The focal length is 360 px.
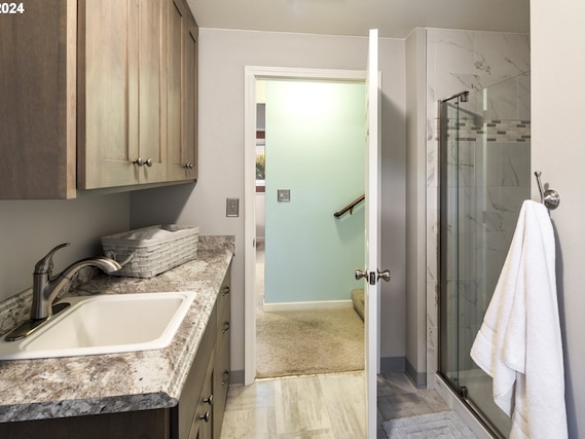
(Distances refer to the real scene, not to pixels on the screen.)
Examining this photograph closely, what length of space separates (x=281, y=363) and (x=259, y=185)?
3594 millimetres

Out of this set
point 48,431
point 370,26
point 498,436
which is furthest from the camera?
point 370,26

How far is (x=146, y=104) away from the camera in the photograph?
52.2 inches

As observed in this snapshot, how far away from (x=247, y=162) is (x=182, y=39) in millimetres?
762

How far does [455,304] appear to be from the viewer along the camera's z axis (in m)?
2.13

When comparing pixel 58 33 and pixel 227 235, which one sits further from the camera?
pixel 227 235

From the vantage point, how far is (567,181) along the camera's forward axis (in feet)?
2.96

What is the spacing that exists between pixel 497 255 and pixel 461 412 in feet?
2.94

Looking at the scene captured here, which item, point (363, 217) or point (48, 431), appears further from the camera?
point (363, 217)

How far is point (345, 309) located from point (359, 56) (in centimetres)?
238

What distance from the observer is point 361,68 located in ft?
7.63

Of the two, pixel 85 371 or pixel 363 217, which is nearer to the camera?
pixel 85 371

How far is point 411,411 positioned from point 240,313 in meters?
1.17

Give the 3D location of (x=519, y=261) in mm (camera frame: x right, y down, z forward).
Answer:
(640, 119, 984)

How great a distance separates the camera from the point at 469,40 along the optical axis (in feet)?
7.34

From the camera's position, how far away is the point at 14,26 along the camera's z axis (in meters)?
0.80

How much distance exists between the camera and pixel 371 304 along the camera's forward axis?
159 centimetres

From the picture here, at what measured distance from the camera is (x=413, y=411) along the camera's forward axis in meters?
2.00

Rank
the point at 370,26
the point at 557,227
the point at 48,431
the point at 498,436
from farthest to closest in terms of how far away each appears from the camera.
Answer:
the point at 370,26
the point at 498,436
the point at 557,227
the point at 48,431

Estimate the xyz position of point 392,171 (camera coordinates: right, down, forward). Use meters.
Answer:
(0.67, -0.32, 2.38)

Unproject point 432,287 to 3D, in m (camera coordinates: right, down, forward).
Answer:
(0.89, 0.43, 2.24)

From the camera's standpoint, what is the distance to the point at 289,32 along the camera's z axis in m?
2.28

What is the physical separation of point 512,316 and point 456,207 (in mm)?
1254
